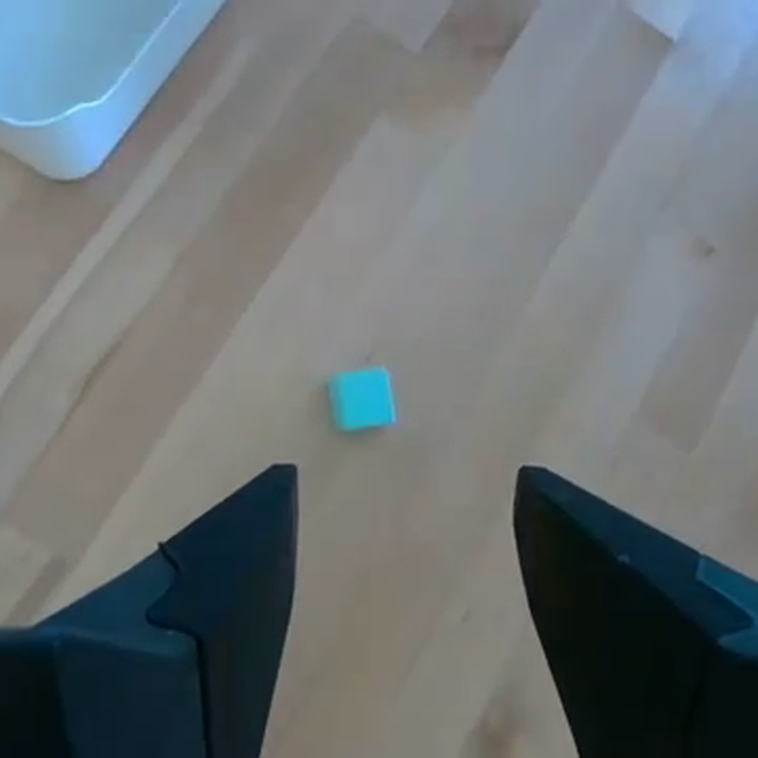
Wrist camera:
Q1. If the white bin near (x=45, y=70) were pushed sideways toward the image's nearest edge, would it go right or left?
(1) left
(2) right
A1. (1)

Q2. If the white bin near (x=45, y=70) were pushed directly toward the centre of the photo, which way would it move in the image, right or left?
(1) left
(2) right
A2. (2)

